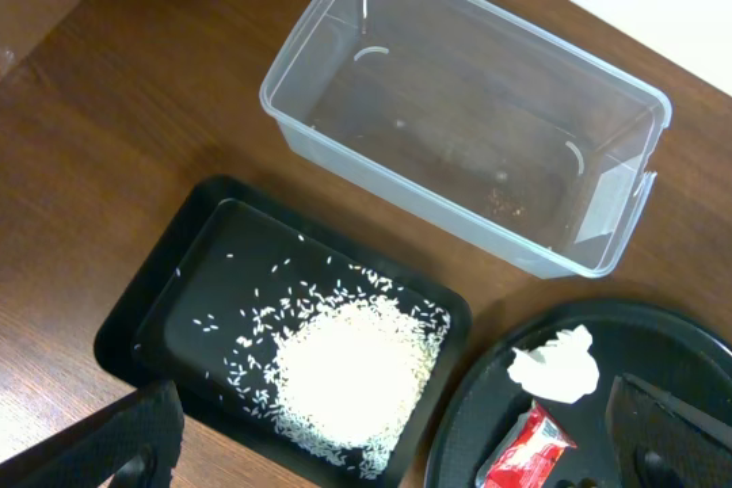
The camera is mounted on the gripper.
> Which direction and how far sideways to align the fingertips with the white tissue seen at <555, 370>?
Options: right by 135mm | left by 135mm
right by 135mm
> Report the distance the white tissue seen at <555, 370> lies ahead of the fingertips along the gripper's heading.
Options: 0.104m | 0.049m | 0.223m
0.223m
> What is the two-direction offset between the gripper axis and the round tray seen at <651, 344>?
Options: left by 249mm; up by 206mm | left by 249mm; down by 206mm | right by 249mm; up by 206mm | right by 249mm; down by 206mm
right by 249mm; down by 206mm
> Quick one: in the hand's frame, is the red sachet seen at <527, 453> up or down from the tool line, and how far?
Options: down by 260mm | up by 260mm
down by 260mm
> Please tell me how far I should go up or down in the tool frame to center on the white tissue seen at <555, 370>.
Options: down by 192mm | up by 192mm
down by 192mm
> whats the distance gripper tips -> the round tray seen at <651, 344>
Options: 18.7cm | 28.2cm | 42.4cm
42.4cm
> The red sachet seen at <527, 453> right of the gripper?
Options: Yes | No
Yes
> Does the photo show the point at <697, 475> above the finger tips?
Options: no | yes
no
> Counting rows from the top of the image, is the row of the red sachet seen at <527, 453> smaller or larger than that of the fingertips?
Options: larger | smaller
larger
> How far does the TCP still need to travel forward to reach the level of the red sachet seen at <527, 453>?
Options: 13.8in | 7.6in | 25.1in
7.6in
